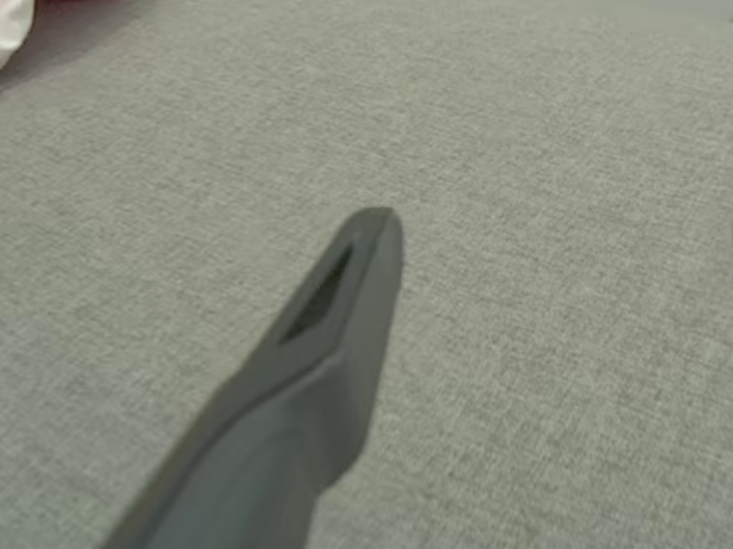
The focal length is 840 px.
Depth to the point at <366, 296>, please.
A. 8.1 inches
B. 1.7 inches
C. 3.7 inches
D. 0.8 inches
C
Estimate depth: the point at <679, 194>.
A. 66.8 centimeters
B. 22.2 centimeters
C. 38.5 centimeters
B
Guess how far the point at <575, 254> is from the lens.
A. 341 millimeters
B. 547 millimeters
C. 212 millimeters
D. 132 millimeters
C
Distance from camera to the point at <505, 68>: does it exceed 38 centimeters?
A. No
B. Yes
A
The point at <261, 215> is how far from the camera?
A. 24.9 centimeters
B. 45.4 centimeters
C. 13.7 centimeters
A
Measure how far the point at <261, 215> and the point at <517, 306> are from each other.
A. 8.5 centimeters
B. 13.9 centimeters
A
